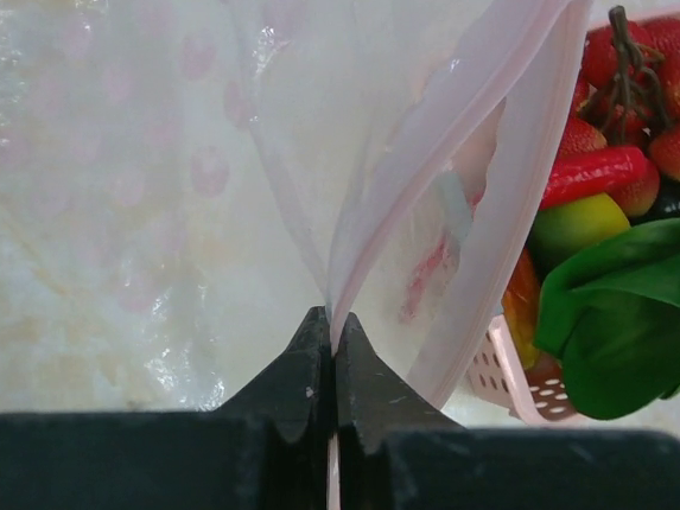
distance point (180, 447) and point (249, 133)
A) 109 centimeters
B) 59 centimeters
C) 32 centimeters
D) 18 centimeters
C) 32 centimeters
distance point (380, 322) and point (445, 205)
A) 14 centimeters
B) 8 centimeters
B) 8 centimeters
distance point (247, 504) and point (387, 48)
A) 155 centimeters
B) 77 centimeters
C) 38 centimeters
C) 38 centimeters
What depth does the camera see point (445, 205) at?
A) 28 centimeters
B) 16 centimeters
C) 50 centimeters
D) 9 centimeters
A) 28 centimeters
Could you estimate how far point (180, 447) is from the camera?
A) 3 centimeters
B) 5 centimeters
A) 3 centimeters
